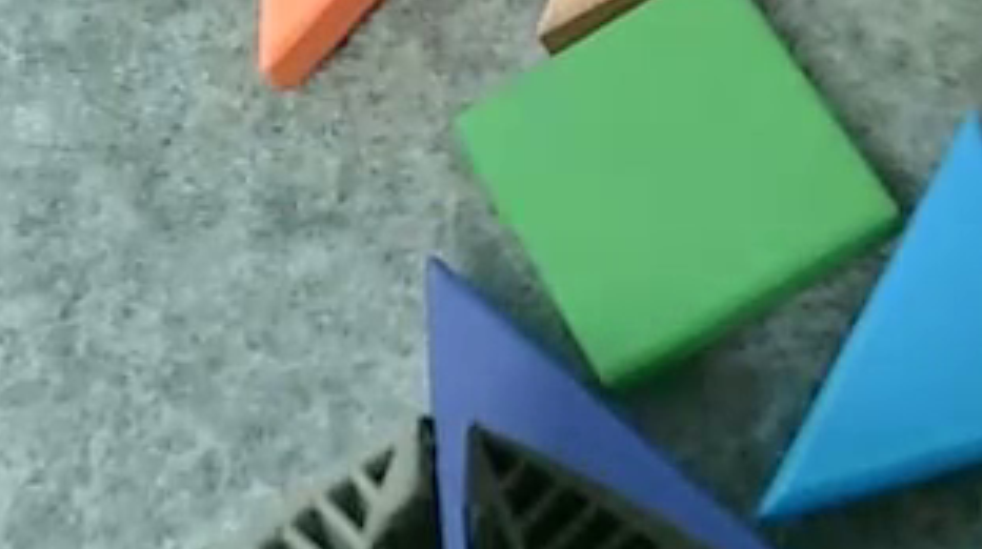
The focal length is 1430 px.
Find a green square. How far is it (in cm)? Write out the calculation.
Position in the image: (674, 175)
Edges: (534, 258), (812, 89)
Apparent size = sqrt((812 - 534)^2 + (258 - 89)^2) = 325 px
Real size: about 3.4 cm
Depth = focal length * real size / apparent size = 1430 * 3.4 / 325 = 15.0 cm
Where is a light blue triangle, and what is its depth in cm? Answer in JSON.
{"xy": [955, 373], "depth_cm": 13.6}
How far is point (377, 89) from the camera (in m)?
0.168
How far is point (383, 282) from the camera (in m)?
0.163
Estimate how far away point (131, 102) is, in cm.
17.2
